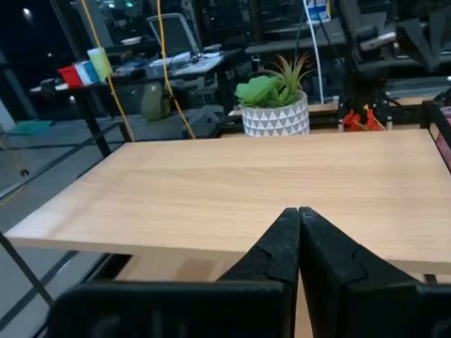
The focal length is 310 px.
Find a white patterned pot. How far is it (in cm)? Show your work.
Location: (283, 121)
Edges: (242, 119), (309, 112)
Size in the image = √((309 - 242)² + (119 - 112)²) = 67 px
Real size ≈ 12.8 cm
Depth = focal length · real size / size in the image = 310 · 12.8 / 67 = 59.2 cm
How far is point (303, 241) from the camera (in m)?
0.086
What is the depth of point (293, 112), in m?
0.559
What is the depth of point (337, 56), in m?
0.991
